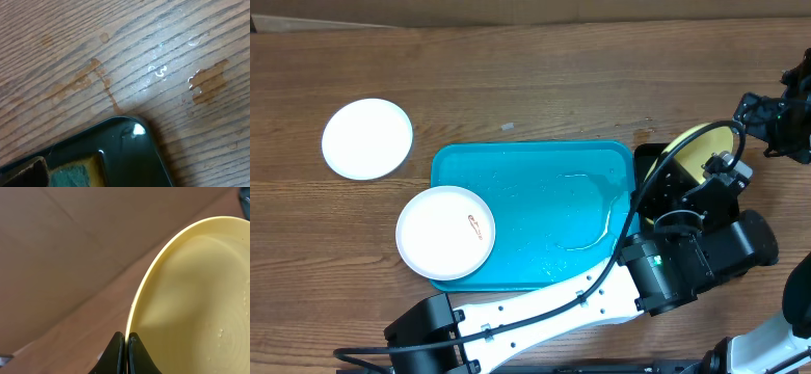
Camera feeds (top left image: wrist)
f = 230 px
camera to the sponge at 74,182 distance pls 20.5 cm
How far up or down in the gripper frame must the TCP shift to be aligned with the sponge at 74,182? 9.3 cm down
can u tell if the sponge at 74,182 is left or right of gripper left
